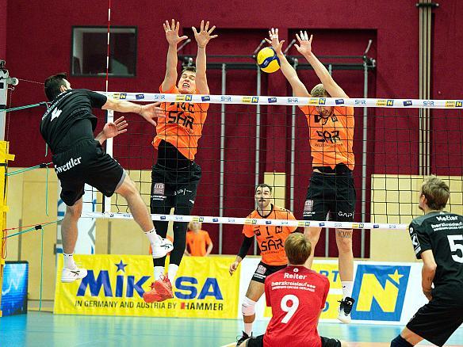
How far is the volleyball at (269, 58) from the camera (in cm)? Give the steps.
Endpoints: (268, 46), (268, 73)
Physical span ≈ 31.1 cm
Span in the image = 73 - 46 = 27 px
Focal length ≈ 1470 px
Distance = focal length * physical span / span in the image = 1470 * 31.1 / 27 = 1693.2 cm
